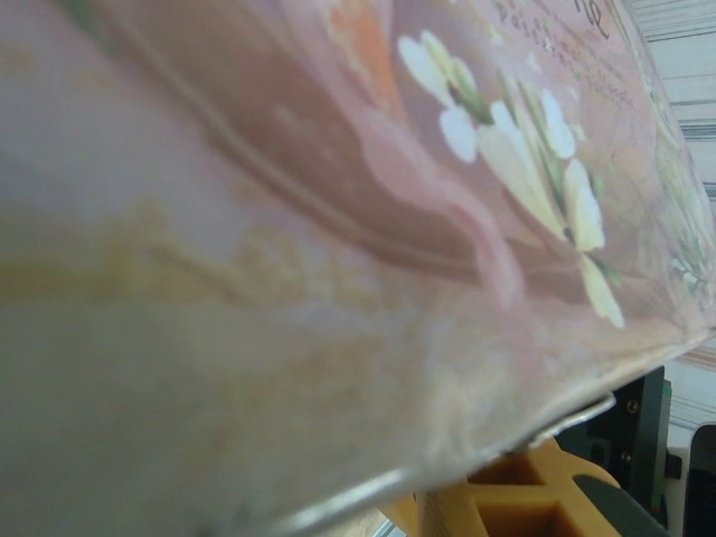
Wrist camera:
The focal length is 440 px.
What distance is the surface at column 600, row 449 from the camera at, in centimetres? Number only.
13.6
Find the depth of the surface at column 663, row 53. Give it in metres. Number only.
0.516
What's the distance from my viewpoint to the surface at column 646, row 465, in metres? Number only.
0.133
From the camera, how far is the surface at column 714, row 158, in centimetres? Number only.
51.5
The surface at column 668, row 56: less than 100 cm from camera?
yes
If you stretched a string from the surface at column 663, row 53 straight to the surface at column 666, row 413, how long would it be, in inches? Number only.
21.8
